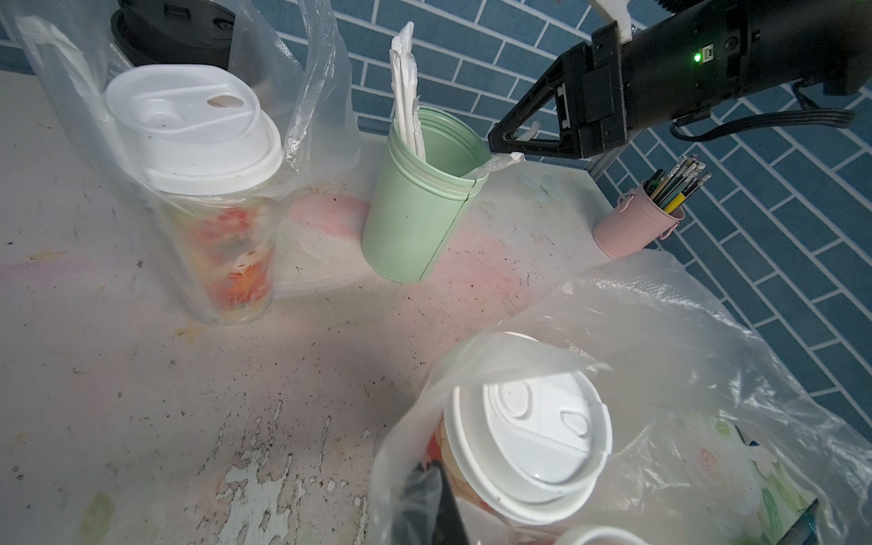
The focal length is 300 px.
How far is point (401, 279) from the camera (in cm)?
39.0
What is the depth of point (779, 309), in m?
0.557
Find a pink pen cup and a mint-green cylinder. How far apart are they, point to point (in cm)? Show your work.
Pink pen cup: at (637, 222), depth ≈ 56.2 cm
Mint-green cylinder: at (422, 197), depth ≈ 29.8 cm
Offset across the image ≈ 39.5 cm
Depth offset = 56.2 - 29.8 = 26.4 cm
Total distance = √(offset across the image² + depth offset²) = √(39.5² + 26.4²) = 47.5 cm
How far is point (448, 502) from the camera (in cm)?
7.4
